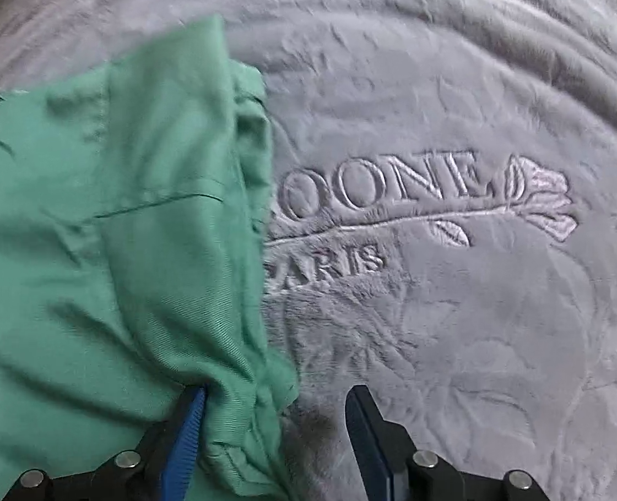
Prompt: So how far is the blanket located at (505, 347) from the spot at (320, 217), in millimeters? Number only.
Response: 100

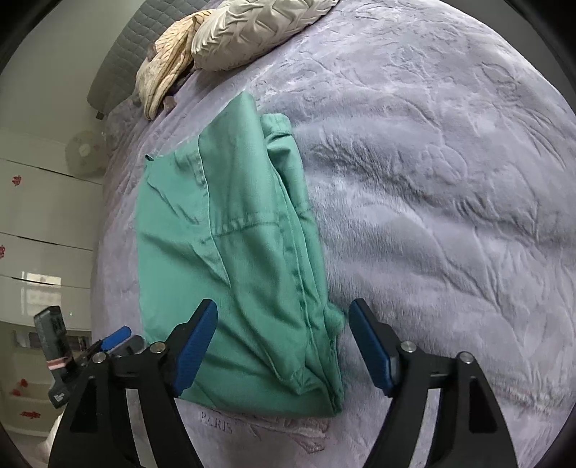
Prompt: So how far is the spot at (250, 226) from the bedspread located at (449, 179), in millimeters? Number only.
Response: 147

